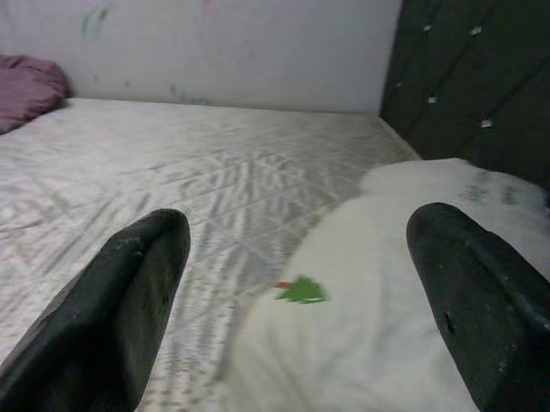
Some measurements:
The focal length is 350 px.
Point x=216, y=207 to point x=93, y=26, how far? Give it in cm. 103.4 cm.
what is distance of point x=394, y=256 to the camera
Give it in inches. 13.9 in.
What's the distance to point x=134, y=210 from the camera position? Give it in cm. 68.8 cm.
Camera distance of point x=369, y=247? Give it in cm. 37.2 cm.
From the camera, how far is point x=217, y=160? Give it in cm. 92.4 cm.
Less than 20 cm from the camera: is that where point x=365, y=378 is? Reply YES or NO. NO.
